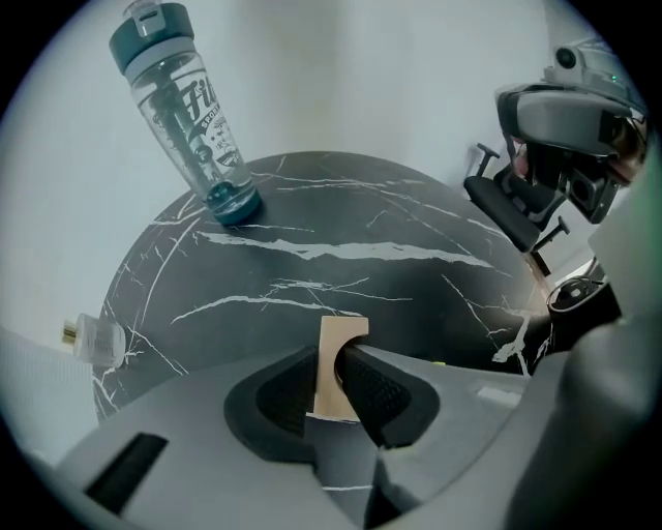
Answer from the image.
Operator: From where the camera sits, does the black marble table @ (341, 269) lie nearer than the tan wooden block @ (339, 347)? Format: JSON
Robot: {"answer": false}
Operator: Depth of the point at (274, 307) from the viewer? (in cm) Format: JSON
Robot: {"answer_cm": 13}
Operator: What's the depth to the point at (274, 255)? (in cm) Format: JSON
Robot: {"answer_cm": 16}
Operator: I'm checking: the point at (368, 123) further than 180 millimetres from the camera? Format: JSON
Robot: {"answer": true}
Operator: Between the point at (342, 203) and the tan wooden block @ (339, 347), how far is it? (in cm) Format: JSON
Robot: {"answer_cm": 16}
